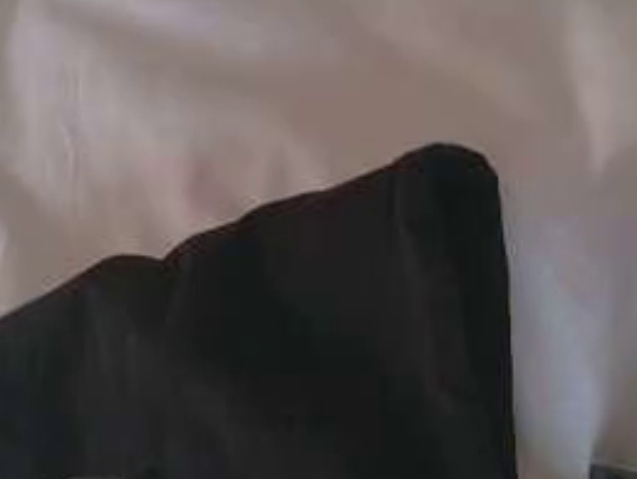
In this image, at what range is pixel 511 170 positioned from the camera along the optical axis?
0.263 m

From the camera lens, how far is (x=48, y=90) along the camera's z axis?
457 mm

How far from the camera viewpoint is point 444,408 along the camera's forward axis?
0.702 feet

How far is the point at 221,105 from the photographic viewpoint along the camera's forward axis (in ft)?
1.193

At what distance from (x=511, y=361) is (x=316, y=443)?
0.166 feet

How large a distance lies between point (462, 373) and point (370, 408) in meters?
0.023

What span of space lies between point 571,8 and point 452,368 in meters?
0.121

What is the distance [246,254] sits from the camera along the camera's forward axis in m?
0.261

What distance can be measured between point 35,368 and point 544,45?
0.599ft

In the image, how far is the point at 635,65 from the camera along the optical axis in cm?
25.2

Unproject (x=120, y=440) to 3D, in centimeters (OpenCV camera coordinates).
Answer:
(-5.5, 5.6, 26.9)

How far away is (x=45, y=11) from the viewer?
0.499 m

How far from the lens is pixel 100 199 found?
387mm

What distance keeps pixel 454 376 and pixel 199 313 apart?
0.257 ft

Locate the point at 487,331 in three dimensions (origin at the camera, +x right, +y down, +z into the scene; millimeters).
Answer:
(40, 22, 227)

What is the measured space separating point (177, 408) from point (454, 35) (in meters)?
0.143

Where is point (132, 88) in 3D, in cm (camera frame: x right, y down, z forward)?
(-7.8, -6.3, 40.9)

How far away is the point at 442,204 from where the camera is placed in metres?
0.233
